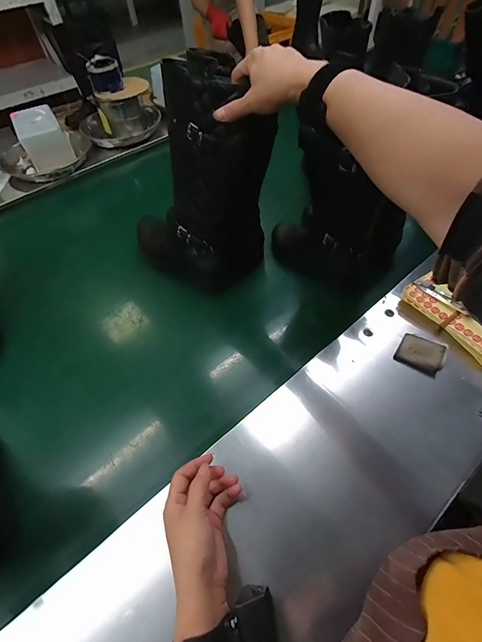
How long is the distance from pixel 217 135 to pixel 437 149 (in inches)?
11.37

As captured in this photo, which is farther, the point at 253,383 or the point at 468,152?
the point at 253,383

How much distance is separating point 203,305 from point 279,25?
6.741ft

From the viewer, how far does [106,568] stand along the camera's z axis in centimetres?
66.4

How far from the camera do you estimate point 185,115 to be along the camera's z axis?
17.57 inches

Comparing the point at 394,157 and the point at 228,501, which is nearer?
the point at 394,157

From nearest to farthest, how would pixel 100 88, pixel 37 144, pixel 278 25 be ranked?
pixel 37 144
pixel 100 88
pixel 278 25

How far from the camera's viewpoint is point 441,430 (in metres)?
0.692

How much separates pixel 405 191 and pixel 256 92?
0.213 metres

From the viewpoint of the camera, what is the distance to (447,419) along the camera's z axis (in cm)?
68.4

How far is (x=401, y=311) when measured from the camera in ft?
1.881

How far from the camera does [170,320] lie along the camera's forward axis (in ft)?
3.025

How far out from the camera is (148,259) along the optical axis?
67.5cm

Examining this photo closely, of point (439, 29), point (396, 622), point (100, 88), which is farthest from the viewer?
point (439, 29)

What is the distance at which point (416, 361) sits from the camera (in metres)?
0.487

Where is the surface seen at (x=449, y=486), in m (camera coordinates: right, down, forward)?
(0.437, 0.349, 0.669)

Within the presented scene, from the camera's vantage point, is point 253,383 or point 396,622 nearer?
point 396,622

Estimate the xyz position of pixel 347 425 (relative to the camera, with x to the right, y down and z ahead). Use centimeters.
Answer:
(25.9, 25.4, 77.2)

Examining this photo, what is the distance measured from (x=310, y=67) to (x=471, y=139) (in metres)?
0.169

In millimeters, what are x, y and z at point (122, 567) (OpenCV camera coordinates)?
(-244, 509, 657)

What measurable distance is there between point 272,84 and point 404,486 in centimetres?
80.1

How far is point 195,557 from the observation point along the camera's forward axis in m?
0.308

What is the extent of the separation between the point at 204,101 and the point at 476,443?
0.789 m
